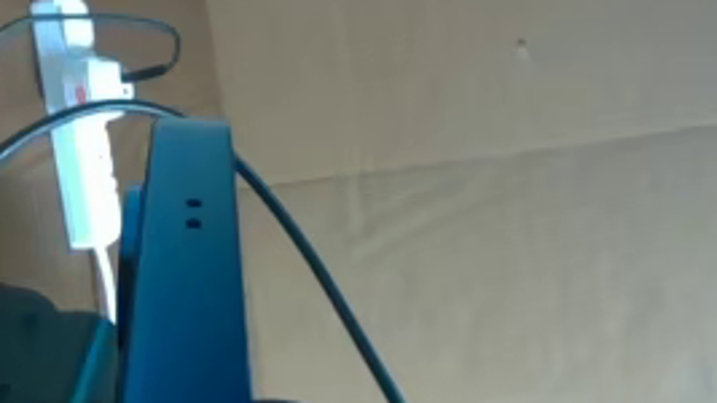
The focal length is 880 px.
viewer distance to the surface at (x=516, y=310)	1.049 metres
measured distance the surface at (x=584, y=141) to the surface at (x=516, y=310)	0.203 metres
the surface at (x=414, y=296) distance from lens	1.074 metres
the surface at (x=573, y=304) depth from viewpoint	1.034 metres
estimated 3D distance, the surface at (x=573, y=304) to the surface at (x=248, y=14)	0.500 metres
